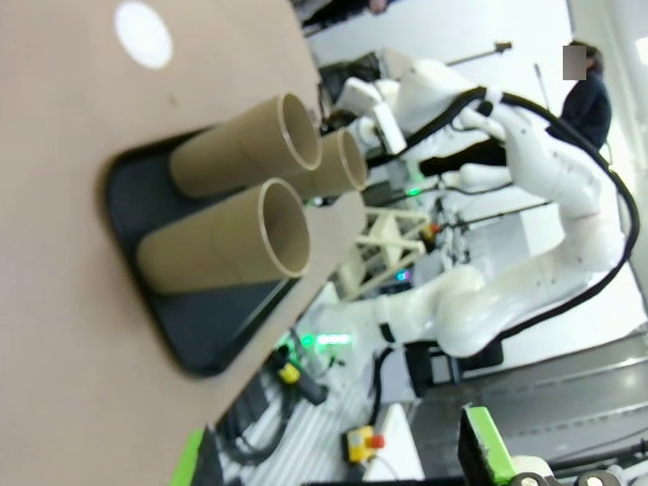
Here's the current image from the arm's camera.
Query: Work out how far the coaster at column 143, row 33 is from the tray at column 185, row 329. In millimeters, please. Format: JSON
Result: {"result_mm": 365}
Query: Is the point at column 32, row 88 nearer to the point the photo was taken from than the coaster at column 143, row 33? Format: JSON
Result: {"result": true}
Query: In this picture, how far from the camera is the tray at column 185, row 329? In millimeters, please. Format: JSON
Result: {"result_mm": 463}
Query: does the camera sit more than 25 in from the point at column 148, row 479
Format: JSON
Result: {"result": false}
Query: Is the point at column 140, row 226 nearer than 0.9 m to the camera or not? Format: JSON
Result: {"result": true}
